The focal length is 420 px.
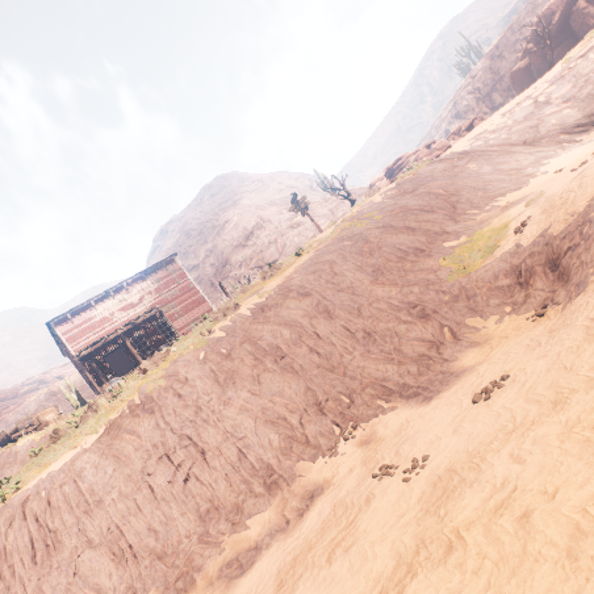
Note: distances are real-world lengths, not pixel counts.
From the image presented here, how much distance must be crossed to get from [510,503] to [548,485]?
445 millimetres

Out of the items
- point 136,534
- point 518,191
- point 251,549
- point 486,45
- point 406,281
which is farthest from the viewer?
point 486,45

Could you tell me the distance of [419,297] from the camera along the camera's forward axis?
45.2 ft

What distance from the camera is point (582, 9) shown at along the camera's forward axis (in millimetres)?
35113

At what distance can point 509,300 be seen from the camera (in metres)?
11.8

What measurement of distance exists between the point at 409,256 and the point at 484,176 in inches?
247

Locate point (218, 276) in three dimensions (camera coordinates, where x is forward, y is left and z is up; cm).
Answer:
(5978, 1126, 266)

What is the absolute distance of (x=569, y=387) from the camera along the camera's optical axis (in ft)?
20.0

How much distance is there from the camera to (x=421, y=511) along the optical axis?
5667 mm

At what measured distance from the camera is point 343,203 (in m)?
47.9

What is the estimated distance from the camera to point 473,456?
6.14 metres

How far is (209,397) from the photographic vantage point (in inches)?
491

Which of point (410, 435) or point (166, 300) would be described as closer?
point (410, 435)

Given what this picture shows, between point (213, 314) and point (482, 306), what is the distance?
10019 mm

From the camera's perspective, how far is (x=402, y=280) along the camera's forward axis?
15.0 m

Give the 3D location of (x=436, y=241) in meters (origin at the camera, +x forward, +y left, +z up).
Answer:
(16.25, -5.13, 1.98)

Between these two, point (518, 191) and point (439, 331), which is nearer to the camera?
point (439, 331)

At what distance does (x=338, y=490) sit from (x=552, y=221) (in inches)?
330

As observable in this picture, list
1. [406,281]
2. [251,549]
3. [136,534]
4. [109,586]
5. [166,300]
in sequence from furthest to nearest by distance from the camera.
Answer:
[166,300] > [406,281] > [136,534] > [109,586] > [251,549]

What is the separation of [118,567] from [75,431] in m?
7.55

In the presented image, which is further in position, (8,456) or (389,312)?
(8,456)

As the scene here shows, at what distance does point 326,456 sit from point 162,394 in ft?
19.2

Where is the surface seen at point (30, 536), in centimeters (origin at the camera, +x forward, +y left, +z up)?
(1046, 729, -656)
